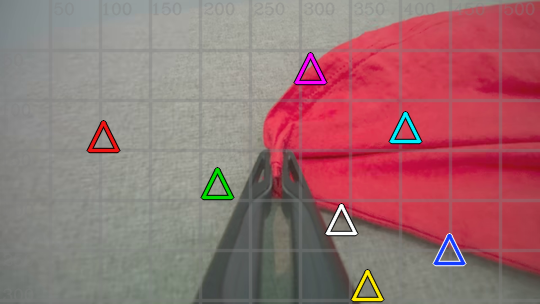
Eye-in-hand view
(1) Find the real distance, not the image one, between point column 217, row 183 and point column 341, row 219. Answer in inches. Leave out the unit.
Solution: 2.4
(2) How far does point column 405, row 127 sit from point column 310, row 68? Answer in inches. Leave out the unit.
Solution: 2.4
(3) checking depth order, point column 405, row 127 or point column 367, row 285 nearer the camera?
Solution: point column 367, row 285
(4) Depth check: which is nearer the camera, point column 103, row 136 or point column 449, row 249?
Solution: point column 449, row 249
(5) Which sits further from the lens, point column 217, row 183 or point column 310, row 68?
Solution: point column 310, row 68
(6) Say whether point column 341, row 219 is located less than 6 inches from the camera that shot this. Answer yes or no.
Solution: Yes
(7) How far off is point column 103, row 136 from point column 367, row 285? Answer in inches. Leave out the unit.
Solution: 6.2
